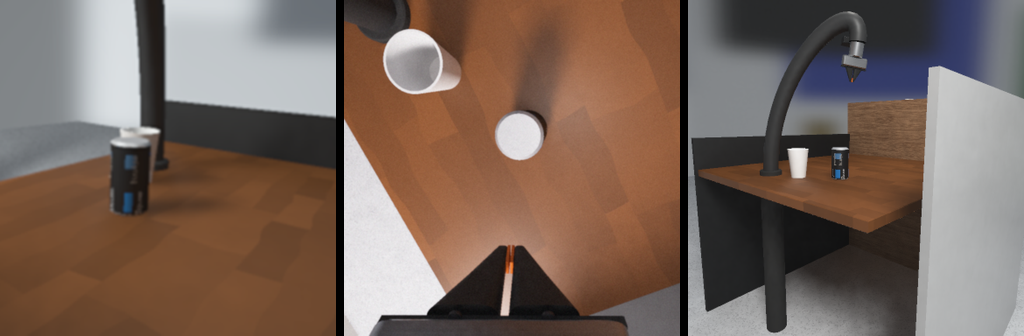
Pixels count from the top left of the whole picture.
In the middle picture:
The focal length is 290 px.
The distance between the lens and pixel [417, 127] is 53.9 cm.
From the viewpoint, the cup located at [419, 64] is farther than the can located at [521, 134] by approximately 9.3 cm.
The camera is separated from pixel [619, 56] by 45.9 cm.
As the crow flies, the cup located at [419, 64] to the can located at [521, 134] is 22.1 cm.
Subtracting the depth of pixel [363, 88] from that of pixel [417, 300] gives 93.5 cm.
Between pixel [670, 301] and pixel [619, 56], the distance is 57.1 cm.
